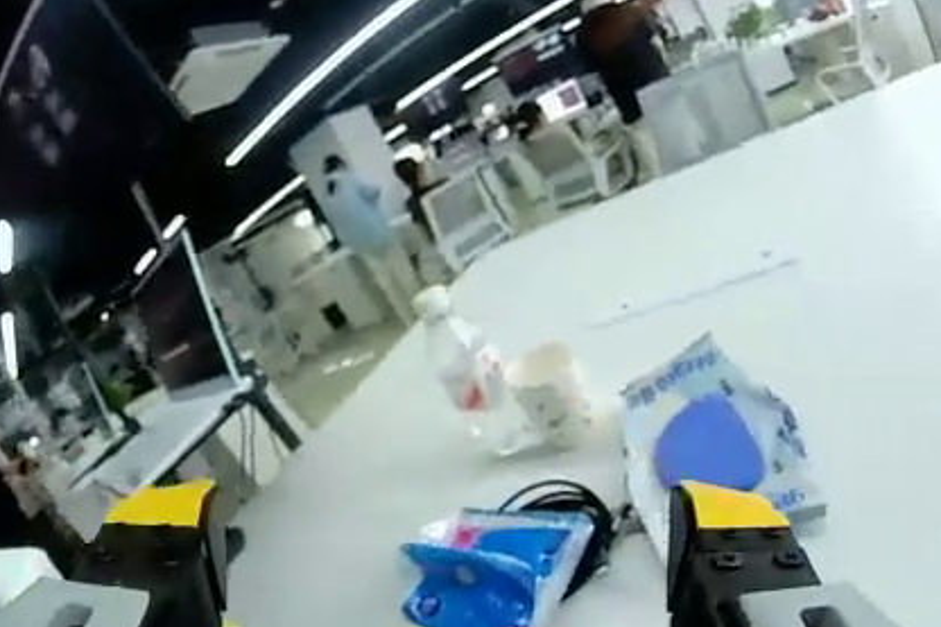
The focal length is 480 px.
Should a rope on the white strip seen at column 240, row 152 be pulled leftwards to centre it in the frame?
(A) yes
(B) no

B

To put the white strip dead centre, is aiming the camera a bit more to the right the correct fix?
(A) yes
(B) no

B

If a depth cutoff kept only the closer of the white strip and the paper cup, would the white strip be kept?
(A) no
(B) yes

A

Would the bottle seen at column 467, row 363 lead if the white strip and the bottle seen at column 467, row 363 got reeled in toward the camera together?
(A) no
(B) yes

B

